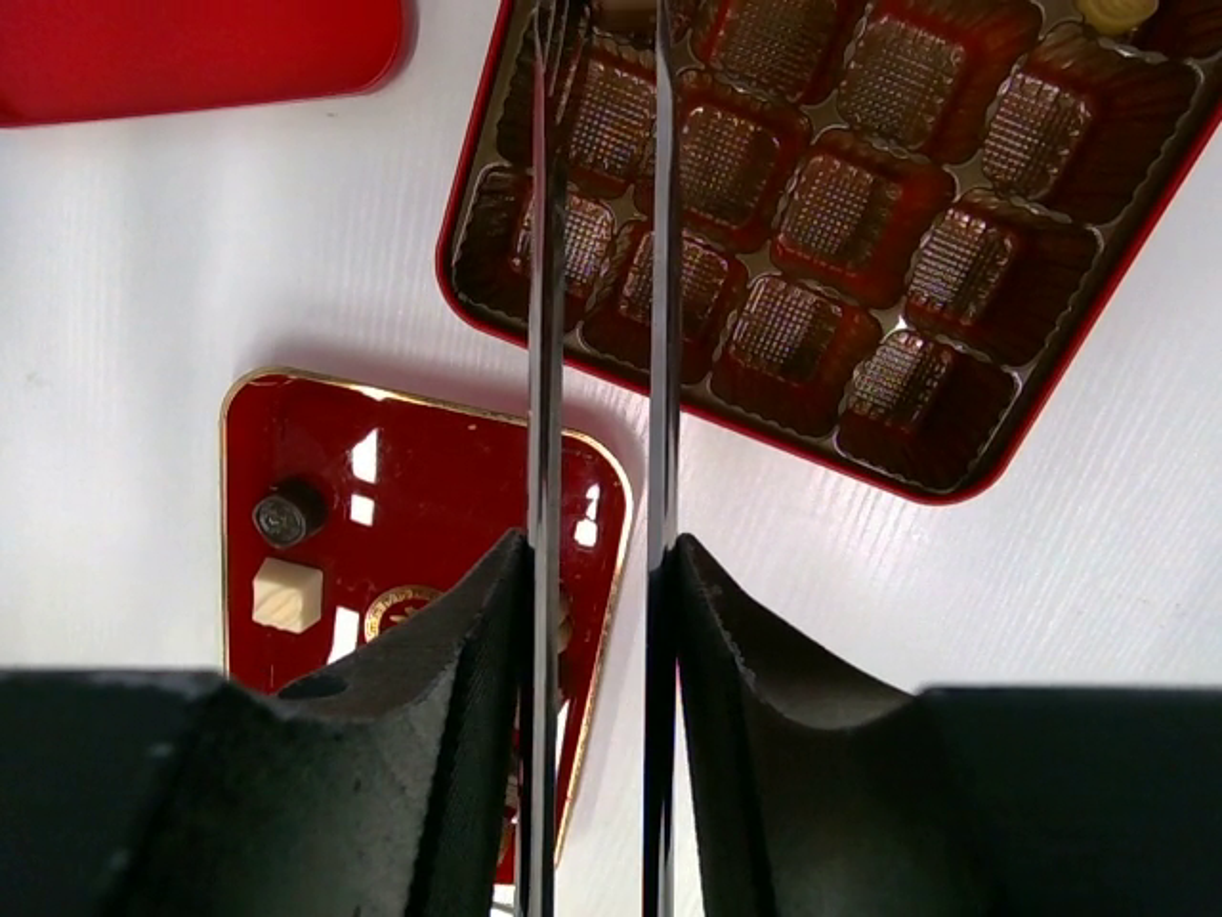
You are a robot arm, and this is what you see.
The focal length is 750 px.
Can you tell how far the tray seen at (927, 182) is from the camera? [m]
It's roughly 0.240 m from the lens.
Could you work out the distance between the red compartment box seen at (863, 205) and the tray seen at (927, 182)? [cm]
Roughly 2.0 cm.
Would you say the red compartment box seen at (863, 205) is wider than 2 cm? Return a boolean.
true
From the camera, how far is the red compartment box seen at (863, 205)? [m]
The camera is 0.247 m from the red compartment box seen at (863, 205).
